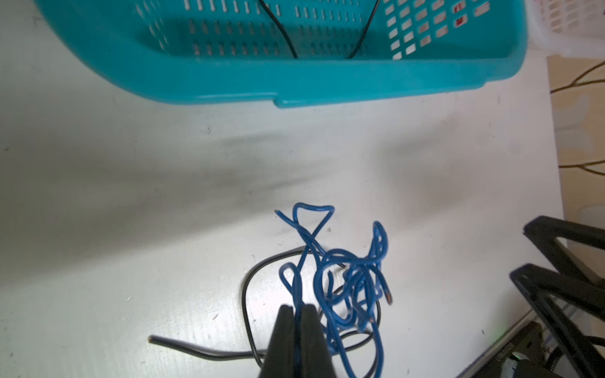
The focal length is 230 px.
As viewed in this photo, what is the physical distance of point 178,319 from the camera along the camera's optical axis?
0.160 meters

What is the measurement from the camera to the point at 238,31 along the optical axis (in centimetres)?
17.8

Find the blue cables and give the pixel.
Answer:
[358, 285]

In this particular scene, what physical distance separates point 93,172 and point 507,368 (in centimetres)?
50.3

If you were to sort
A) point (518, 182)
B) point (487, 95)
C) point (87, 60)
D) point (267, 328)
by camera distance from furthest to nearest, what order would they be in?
point (518, 182) > point (487, 95) > point (267, 328) > point (87, 60)

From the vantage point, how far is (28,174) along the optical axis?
0.128 meters

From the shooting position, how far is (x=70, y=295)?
136 millimetres

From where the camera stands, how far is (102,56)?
0.063m

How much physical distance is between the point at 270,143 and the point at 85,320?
0.163 m

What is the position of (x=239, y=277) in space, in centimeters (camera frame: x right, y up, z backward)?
(-5.0, -6.5, -17.8)

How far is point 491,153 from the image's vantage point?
33.0 centimetres

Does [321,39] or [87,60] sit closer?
[87,60]

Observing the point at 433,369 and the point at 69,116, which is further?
the point at 433,369

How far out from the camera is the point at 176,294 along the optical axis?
16.0 cm

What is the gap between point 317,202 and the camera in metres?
0.209

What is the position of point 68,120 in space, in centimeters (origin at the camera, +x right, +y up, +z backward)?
(-14.2, 3.9, -13.6)

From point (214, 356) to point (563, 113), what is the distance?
68.0cm

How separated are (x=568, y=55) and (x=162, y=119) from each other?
340 millimetres
